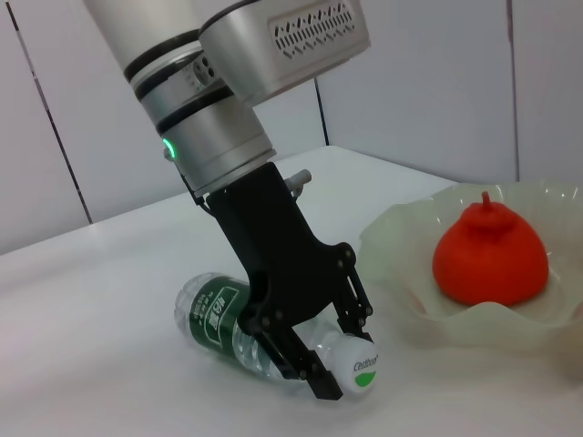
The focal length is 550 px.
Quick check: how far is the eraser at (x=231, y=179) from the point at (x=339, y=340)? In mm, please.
I don't see any eraser in this image.
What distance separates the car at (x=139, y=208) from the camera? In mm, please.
The camera can't see the car from here.
